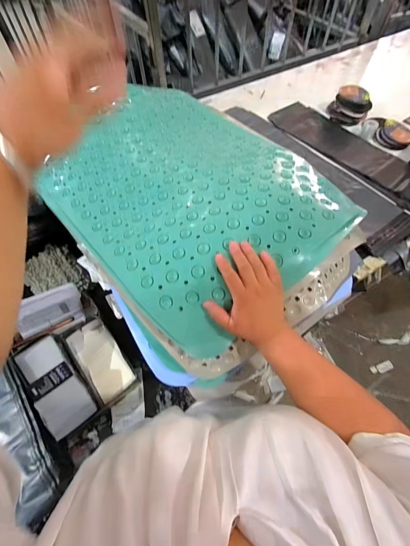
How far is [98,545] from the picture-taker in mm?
181

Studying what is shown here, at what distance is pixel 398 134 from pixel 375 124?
0.109 metres

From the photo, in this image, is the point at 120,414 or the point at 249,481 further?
the point at 120,414

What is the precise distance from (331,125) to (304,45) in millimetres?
691

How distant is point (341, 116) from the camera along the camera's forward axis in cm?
121.5

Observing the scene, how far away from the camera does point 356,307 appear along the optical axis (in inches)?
61.10

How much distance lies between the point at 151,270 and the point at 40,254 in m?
0.554

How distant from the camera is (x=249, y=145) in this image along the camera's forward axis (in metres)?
0.649

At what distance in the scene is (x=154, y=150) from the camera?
0.632 metres

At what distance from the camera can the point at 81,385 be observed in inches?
23.42

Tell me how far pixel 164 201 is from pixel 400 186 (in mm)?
944

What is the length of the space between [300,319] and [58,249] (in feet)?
2.428

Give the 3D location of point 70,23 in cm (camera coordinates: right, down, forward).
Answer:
(-71.2, -132.1, 142.9)

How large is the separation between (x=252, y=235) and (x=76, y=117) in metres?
0.312

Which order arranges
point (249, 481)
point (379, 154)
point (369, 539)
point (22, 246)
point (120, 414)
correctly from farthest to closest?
point (379, 154)
point (120, 414)
point (22, 246)
point (249, 481)
point (369, 539)

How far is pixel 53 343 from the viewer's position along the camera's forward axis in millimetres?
636

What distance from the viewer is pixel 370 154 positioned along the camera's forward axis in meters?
1.144

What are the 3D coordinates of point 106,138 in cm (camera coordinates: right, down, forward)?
(-24.2, -33.1, 66.2)

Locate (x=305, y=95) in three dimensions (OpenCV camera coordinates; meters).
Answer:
(0.578, -1.018, 1.549)

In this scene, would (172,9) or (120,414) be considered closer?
(120,414)

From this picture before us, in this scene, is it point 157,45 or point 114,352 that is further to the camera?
point 157,45

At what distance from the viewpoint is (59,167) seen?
2.158 feet

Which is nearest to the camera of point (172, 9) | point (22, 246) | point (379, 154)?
point (22, 246)
